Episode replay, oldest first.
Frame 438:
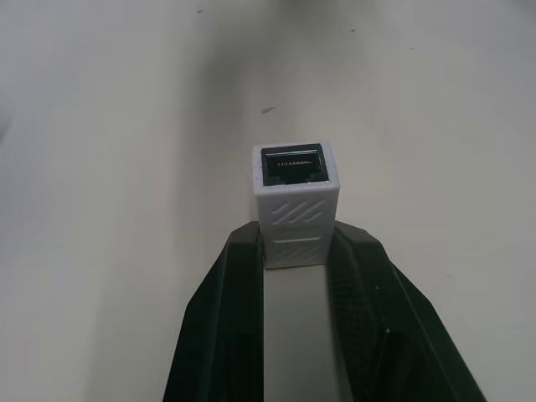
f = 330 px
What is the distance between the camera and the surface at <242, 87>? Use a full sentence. The z-distance from the camera to the surface at <242, 87> is 15.9 centimetres.
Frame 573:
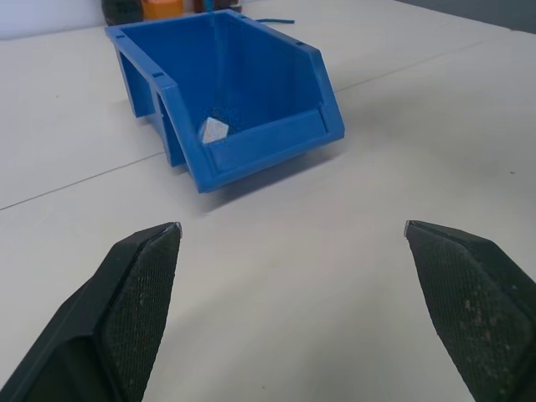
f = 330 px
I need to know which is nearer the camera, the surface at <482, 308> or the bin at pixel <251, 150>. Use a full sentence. Of the bin at pixel <251, 150> and the surface at <482, 308>, the one nearer the lens is the surface at <482, 308>.
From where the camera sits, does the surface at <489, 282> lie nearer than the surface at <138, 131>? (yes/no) yes
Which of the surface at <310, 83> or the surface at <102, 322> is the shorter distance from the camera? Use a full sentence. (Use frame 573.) Between the surface at <310, 83> and the surface at <102, 322>, the one more in the foreground is the surface at <102, 322>.
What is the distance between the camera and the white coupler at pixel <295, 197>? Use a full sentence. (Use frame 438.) From where the picture was taken, the white coupler at pixel <295, 197> is about 8.0 centimetres away.
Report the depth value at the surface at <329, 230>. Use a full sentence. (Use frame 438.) In camera coordinates, the surface at <329, 230> has a depth of 8.8 centimetres.
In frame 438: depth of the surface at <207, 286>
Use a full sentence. The distance from the camera to the surface at <207, 286> is 6.9 centimetres.
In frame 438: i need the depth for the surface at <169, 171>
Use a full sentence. Measured from the camera, the surface at <169, 171> is 13.0 centimetres away.
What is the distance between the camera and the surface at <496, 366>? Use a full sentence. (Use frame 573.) The distance between the lens and the surface at <496, 366> is 6.4 centimetres.
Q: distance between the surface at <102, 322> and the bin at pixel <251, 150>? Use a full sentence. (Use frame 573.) The real-world distance between the surface at <102, 322> and the bin at pixel <251, 150> is approximately 19.9 centimetres.
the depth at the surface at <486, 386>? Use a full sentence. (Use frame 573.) From the lens, the surface at <486, 386> is about 6.6 centimetres away.
